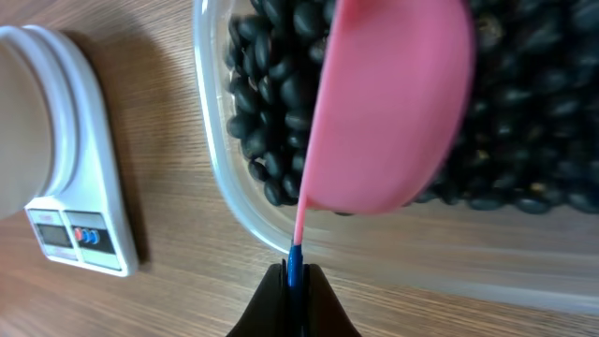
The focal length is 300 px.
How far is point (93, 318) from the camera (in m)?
0.337
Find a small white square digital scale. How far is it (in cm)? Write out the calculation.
Pixel: (78, 216)
Endpoints: (36, 26), (89, 269)
Size in the image = √((89 - 36)² + (269 - 26)²) = 249 px
Real size ≈ 21.4 cm
Depth = focal length × real size / size in the image = 300 × 21.4 / 249 = 25.8 cm
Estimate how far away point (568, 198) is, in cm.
8.5
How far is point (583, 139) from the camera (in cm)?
8.3
